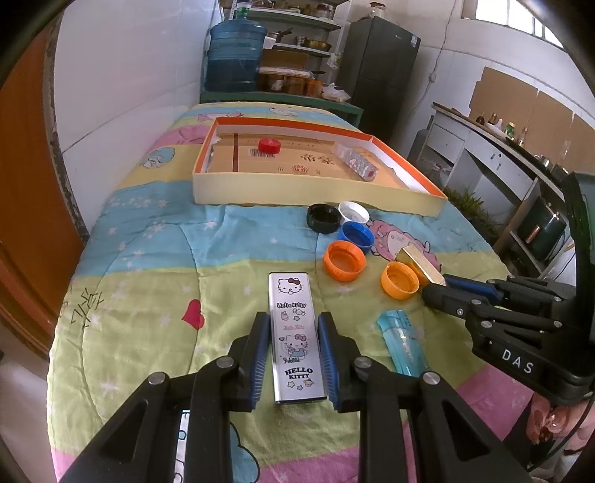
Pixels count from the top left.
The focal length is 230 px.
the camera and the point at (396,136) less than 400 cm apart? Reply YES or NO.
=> YES.
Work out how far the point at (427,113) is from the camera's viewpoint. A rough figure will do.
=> 161 cm.
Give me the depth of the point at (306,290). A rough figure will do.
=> 14 cm.
